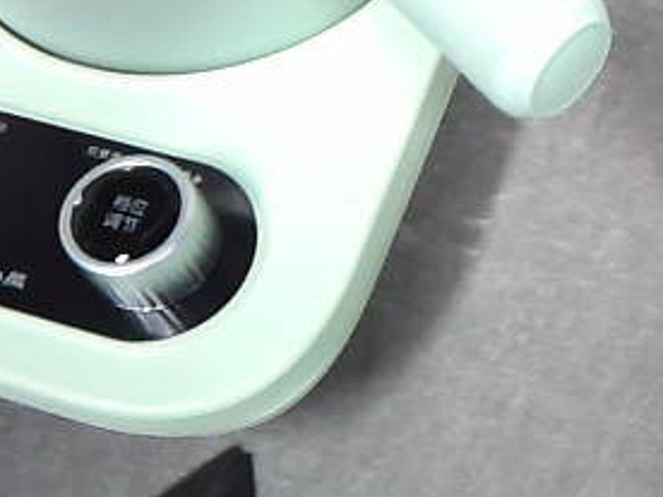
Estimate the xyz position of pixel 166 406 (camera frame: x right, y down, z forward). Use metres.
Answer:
(-0.038, 0.038, 0.268)

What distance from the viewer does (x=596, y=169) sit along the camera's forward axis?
1.105 ft

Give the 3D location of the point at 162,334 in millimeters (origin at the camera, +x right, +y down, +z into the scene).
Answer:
(-41, 21, 275)

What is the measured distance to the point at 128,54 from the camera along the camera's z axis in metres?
0.304

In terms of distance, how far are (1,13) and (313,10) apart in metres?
0.088

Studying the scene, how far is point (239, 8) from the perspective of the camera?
28.7 cm

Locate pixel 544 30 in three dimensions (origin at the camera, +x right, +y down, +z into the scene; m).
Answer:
(0.043, -0.044, 0.214)

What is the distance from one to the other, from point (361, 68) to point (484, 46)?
0.084 m

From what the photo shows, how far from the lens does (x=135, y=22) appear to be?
29.0cm

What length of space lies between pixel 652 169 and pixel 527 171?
4.0 cm

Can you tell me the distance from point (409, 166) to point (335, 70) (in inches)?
1.33

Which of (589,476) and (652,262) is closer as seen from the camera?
(589,476)

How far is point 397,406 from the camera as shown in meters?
0.315

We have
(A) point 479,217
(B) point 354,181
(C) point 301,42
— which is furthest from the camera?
(A) point 479,217

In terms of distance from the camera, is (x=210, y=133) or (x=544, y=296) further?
(x=544, y=296)

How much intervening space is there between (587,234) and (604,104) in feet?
0.159

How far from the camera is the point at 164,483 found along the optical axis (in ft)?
1.047

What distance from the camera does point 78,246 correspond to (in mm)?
268

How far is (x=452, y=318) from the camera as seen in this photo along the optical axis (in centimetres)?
32.4

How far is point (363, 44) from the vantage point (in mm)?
304

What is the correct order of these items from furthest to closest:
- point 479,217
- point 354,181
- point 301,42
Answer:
point 479,217 → point 301,42 → point 354,181

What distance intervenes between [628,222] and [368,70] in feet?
0.311

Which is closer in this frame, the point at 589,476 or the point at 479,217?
the point at 589,476
